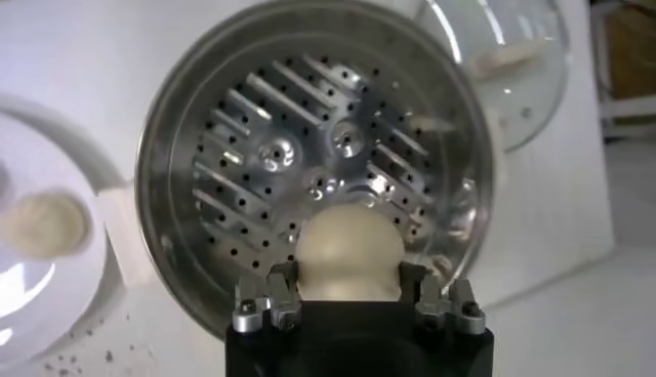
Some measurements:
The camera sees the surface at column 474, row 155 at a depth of 31 cm.
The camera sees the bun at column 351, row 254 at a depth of 22 cm.
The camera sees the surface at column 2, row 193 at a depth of 40 cm.
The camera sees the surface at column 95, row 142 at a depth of 42 cm.
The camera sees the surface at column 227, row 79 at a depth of 30 cm.
